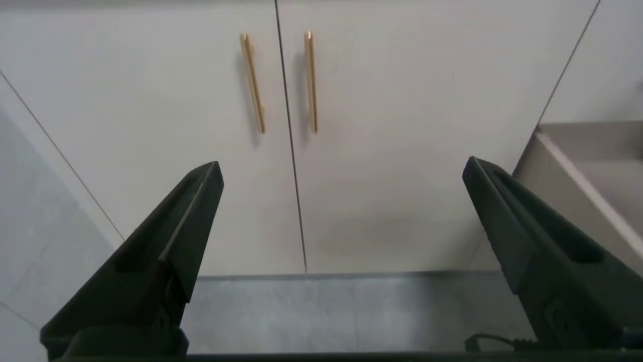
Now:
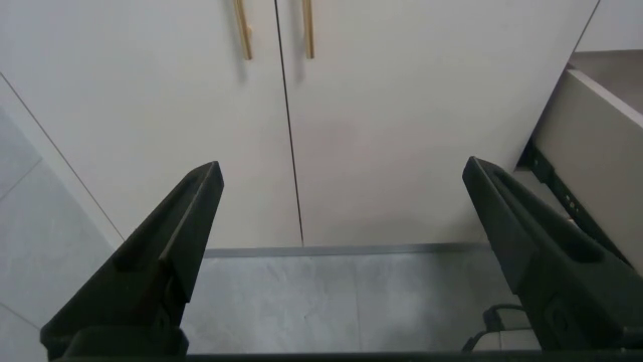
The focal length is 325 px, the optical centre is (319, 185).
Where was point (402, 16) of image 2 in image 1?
[393, 96]
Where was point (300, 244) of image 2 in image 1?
[304, 271]
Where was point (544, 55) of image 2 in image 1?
[516, 123]
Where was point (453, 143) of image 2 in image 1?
[440, 190]
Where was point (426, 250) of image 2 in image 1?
[420, 275]
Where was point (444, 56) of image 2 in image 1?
[430, 125]
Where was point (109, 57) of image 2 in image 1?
[141, 126]
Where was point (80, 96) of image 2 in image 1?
[115, 154]
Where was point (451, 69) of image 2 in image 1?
[436, 135]
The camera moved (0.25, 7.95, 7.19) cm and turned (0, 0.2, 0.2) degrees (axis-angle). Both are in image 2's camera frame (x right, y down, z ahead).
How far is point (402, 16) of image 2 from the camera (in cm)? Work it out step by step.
Match in image 1: (393, 96)
Lens distortion: small
Corrected for the turn = (393, 96) rotated by (0, -0.2, -0.2) degrees = (391, 96)
Shift in y = 96 - 16 = 80 px
Pixels from centre = 96 - 185 = -89 px
Depth = (focal length × move down - pixels from centre × move ahead) / shift = (325 × 7.95 - (-89) × 7.19) / 80 = (2583.75 - (-639.91)) / 80 = 3223.66 / 80 = 40.3 cm
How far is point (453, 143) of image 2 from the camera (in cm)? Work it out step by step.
Match in image 1: (440, 190)
Lens distortion: small
Corrected for the turn = (440, 190) rotated by (0, -0.2, -0.2) degrees = (439, 190)
Shift in y = 190 - 143 = 47 px
Pixels from centre = 190 - 185 = 5 px
Depth = (focal length × move down - pixels from centre × move ahead) / shift = (325 × 7.95 - 5 × 7.19) / 47 = (2583.75 - 35.95) / 47 = 2547.8 / 47 = 54.2 cm
